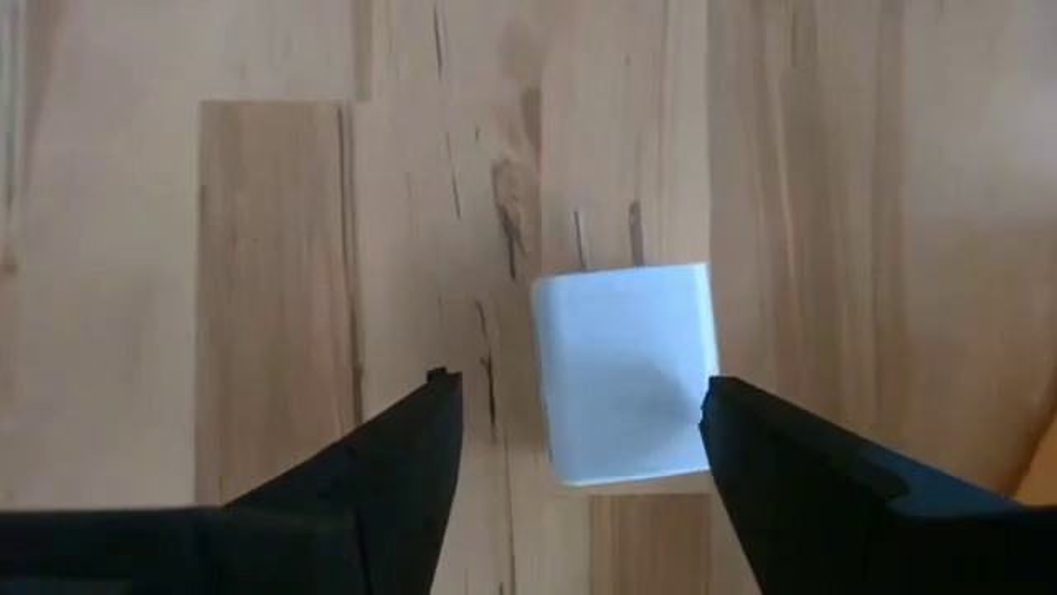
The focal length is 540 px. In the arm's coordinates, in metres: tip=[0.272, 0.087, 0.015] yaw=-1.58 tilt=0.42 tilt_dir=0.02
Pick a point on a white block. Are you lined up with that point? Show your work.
White block: at (630, 372)
Spot straight below the gripper: (589, 389)
Error right in the image ≈ 0.008 m
Error up in the image ≈ 0.004 m
Image right, in the arm's axes = (cos(yaw), sin(yaw)) = (cos(-1.58), sin(-1.58)) = (-0.009, -1.000)
Image up, in the arm's axes = (-sin(yaw), cos(yaw)) = (1.000, -0.009)
Move = error right × image right + error up × image up = 0.008 × (-0.009, -1.000) + 0.004 × (1.000, -0.009) = (0.004, -0.008) m
Goal = tip + move = (0.272, 0.087) + (0.004, -0.008) = (0.276, 0.079) m
Distance to move = √(0.004² + (-0.008)²) = 0.009 m
Lined up (within 0.02 m)? 0.009 < 0.02, so yes
